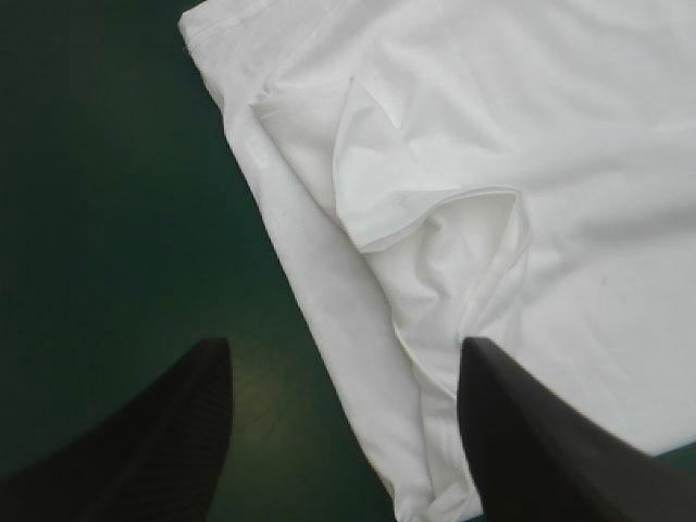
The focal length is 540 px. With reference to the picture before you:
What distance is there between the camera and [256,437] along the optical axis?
315 millimetres

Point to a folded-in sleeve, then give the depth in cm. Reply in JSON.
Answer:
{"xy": [435, 251], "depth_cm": 27.9}

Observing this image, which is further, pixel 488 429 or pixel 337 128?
pixel 337 128

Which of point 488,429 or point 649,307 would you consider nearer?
point 488,429

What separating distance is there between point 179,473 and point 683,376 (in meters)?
0.274

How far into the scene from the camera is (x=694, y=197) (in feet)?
0.910

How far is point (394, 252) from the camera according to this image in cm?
28.2

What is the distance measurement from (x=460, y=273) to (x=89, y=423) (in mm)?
243

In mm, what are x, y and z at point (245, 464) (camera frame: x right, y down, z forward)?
(-57, 134, 315)

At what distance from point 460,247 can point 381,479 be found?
132 millimetres

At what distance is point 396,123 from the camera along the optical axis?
0.307m

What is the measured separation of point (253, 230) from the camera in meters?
0.321

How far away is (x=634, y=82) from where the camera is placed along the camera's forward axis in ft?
0.938

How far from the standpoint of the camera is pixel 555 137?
0.955 ft

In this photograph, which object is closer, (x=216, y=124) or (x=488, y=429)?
(x=488, y=429)

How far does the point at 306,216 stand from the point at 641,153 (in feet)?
0.597

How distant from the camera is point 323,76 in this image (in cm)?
31.7

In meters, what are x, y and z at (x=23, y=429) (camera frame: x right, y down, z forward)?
(-0.202, 0.123, 0.343)
